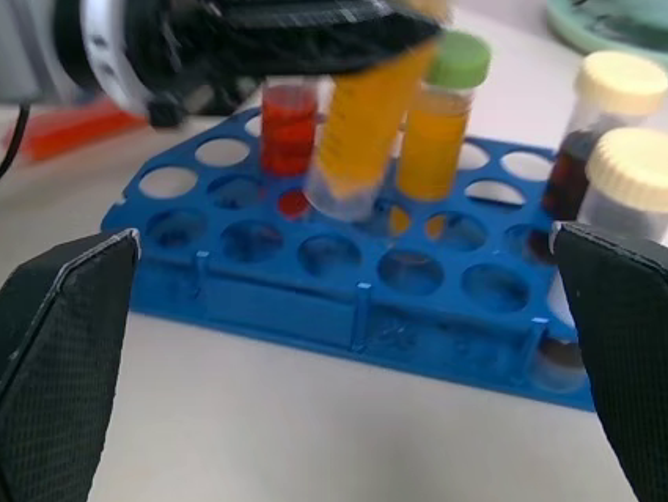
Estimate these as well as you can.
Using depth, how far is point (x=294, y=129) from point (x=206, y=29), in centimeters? 9.0
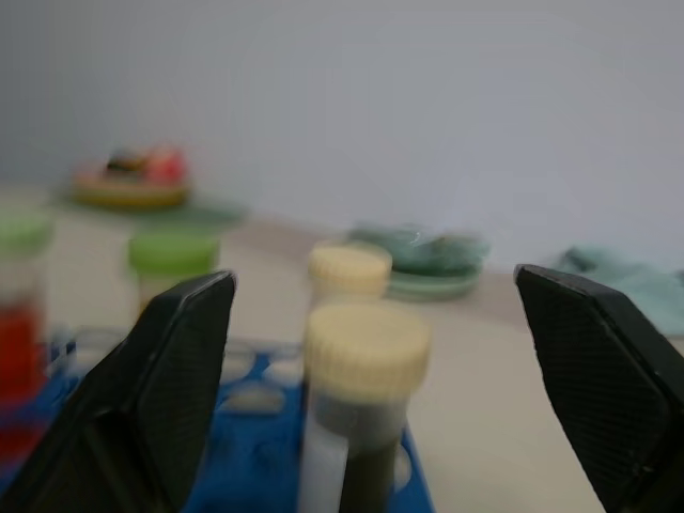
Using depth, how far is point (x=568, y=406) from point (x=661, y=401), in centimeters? 2.1
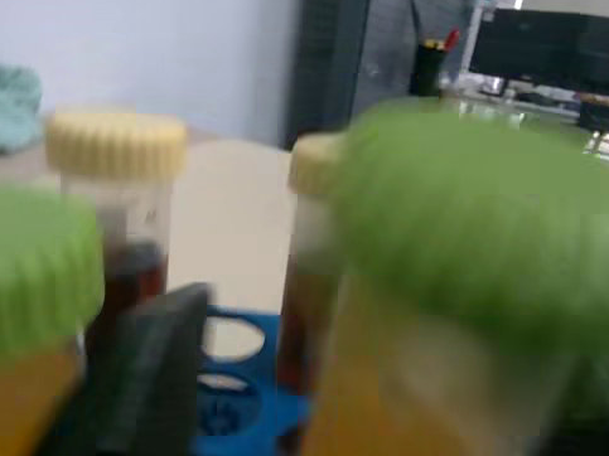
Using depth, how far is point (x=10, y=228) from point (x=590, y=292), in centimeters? 7.2
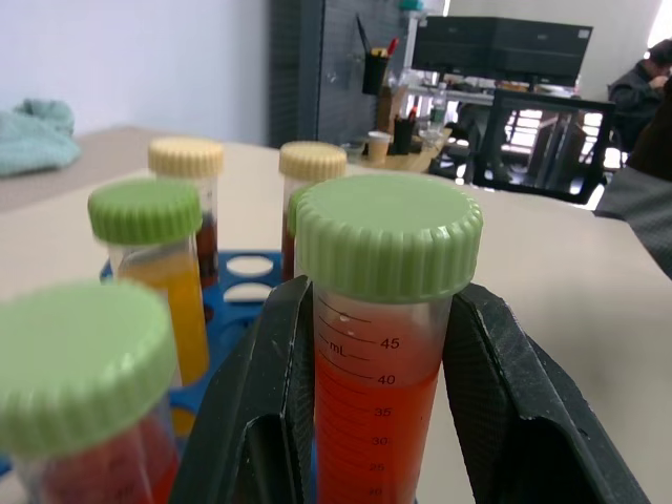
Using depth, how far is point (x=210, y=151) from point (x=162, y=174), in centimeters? 2.5
